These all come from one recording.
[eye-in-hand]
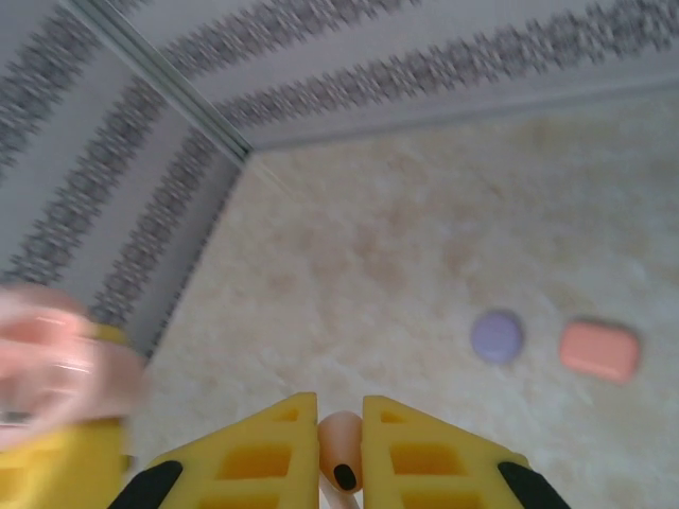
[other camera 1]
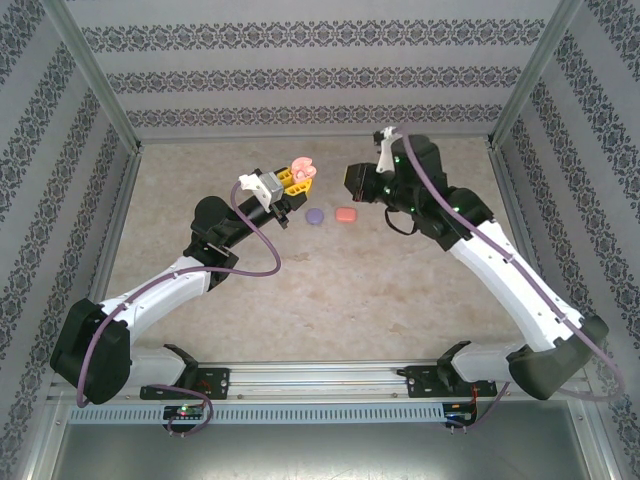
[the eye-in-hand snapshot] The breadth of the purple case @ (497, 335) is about five centimetres.
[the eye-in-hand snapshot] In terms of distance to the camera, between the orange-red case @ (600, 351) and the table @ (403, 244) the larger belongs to the table.
